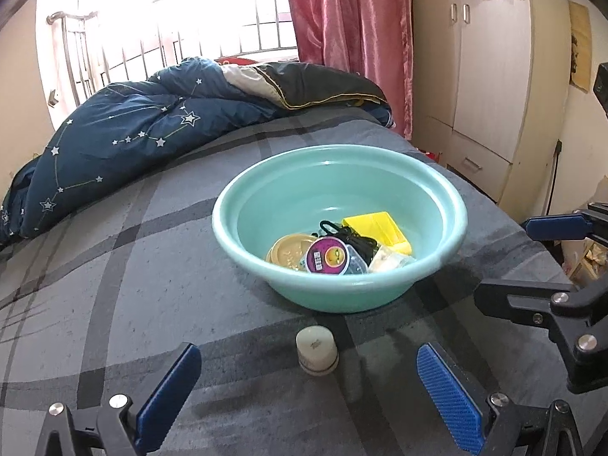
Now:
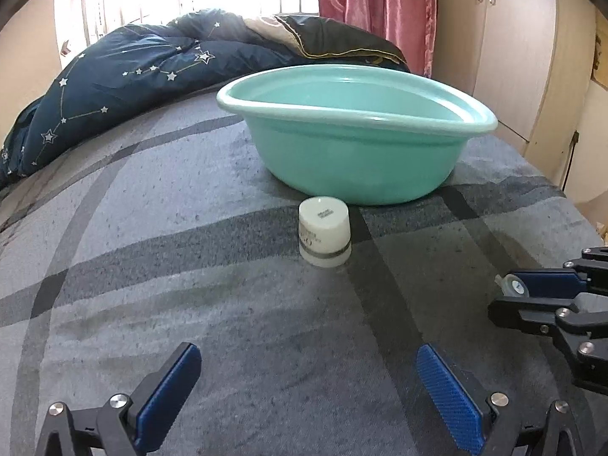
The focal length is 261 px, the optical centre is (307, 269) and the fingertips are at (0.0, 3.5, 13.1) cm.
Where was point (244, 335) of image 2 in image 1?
[266, 432]
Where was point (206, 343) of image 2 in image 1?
[241, 439]
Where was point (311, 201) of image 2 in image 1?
[304, 332]
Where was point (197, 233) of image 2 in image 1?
[216, 346]
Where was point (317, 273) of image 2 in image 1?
[313, 383]
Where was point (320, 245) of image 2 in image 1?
[314, 367]
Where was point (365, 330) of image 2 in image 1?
[349, 424]
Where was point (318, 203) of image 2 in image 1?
[310, 334]
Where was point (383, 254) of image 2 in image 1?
[363, 361]
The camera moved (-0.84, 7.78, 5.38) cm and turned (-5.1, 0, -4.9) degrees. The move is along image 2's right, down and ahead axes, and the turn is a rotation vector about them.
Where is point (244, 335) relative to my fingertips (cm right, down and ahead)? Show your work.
In image 1: (266, 432)
Lens distortion: too large to triangulate
Estimated depth ≈ 14.2 cm
Right of the camera ≈ -3.6 cm
Down from the camera ≈ 3.8 cm
From the fingertips = (right, down, depth) - fingertips = (-3.6, 3.8, 14.2) - (0.0, 3.5, 13.1) = (-3.6, 0.3, 1.1) cm
Would closing now pinch that exact spot? maybe
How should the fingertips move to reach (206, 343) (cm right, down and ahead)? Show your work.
In image 1: (241, 439)
Lens distortion: too large to triangulate
Estimated depth ≈ 13.9 cm
Right of the camera ≈ -5.8 cm
Down from the camera ≈ 4.3 cm
From the fingertips = (right, down, depth) - fingertips = (-5.8, 4.3, 13.9) - (0.0, 3.5, 13.1) = (-5.8, 0.8, 0.8) cm
Would closing now pinch that exact spot? no
